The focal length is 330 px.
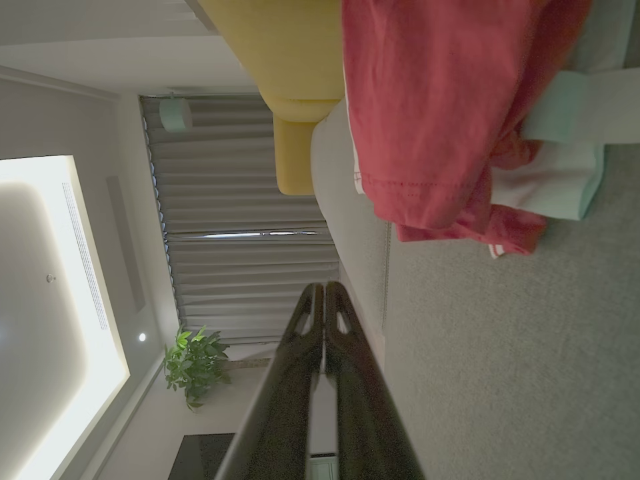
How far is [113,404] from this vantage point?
297.8 centimetres

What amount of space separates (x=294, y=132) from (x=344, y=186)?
2.024m

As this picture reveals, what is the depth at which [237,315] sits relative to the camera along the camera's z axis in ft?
13.560

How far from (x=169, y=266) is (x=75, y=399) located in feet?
5.640

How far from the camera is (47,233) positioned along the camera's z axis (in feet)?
7.672

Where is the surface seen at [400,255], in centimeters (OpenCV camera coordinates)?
(8.6, 1.7, 35.0)

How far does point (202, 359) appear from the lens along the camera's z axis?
132.34 inches

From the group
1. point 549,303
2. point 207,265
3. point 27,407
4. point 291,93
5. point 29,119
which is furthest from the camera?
point 207,265

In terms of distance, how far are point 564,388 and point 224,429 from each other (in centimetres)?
338.9

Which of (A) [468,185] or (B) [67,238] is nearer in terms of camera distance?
(A) [468,185]

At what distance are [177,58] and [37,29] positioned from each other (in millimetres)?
673

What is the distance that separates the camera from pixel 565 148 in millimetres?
129

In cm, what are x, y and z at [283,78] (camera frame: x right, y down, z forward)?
(-11.0, -48.9, 103.7)

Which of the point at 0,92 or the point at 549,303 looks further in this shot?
the point at 0,92

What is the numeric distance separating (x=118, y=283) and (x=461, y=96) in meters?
3.826

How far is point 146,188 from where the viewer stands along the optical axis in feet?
11.878

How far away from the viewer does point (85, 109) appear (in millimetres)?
2939

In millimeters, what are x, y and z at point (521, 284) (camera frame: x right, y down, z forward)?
(101, 22, 161)

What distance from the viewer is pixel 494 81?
0.113m

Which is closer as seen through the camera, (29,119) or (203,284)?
(29,119)

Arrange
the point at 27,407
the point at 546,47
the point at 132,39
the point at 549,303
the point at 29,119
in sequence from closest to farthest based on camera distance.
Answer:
the point at 546,47 < the point at 549,303 < the point at 132,39 < the point at 27,407 < the point at 29,119

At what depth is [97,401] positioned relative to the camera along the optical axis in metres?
2.688

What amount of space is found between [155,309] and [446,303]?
4416mm
